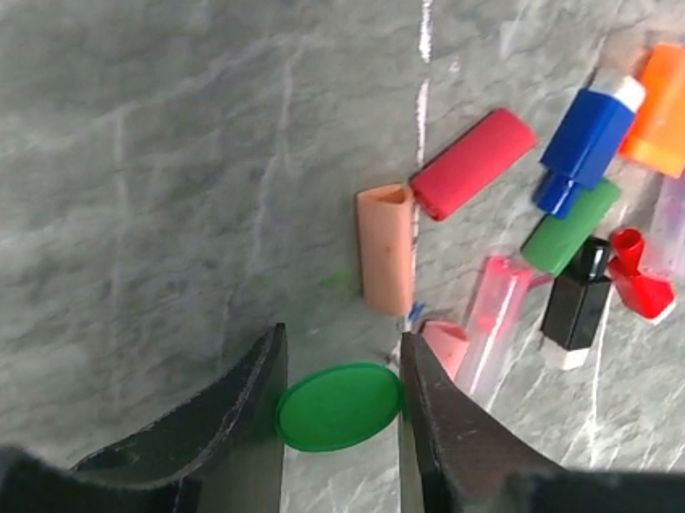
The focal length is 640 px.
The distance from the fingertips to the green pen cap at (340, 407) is 2.2 cm.
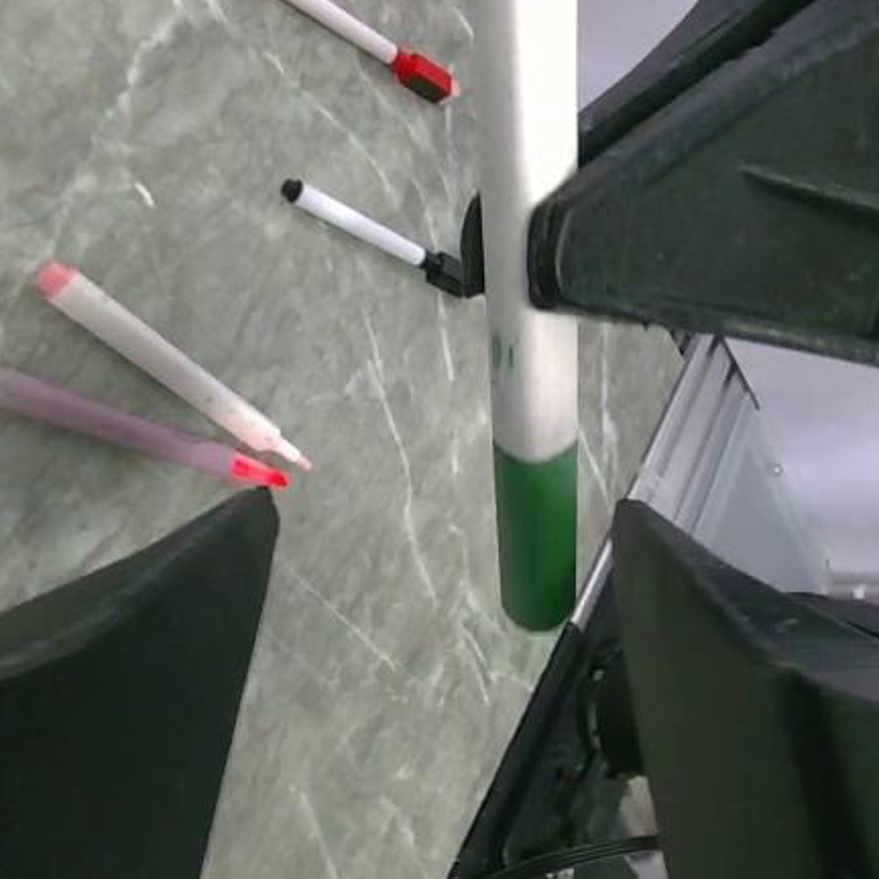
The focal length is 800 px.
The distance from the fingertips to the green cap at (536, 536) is 3.7 cm.
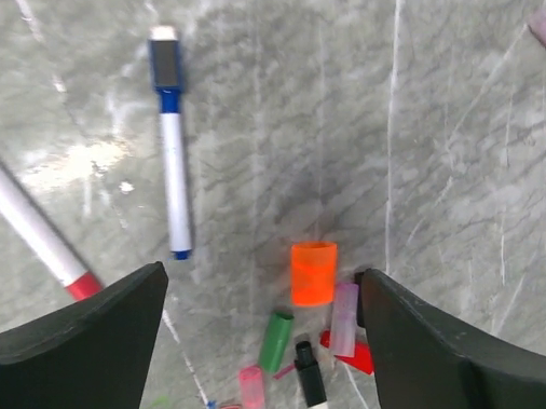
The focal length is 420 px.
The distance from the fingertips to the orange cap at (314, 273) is 7.2 cm.
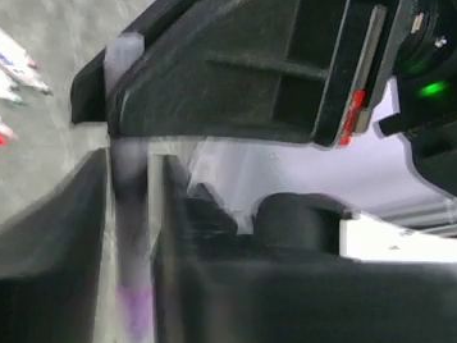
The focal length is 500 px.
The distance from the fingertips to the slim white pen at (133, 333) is 5.6 cm.
